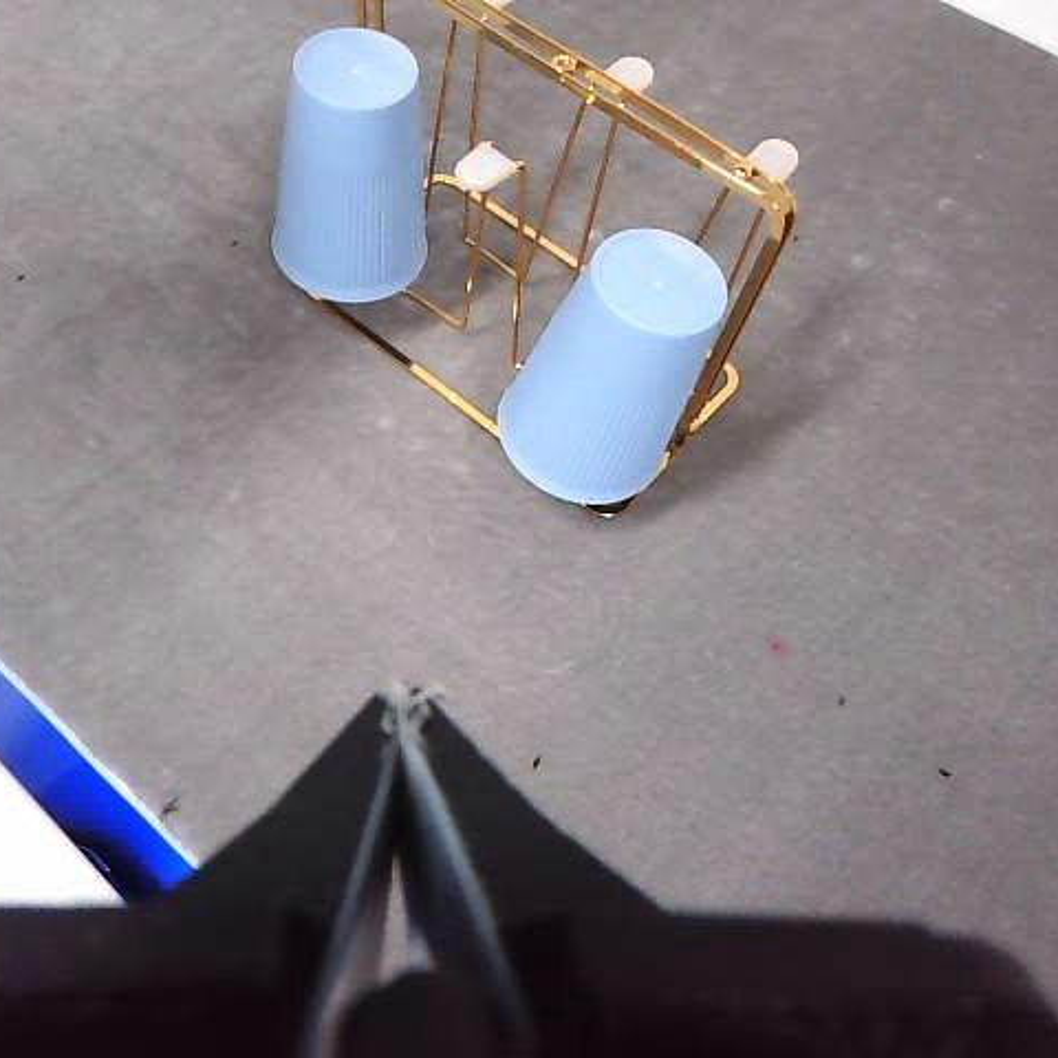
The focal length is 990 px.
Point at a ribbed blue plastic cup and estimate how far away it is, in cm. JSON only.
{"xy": [351, 210], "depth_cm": 45.8}
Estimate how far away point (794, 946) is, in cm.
5.6
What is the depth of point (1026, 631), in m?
0.489
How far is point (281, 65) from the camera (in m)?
0.654
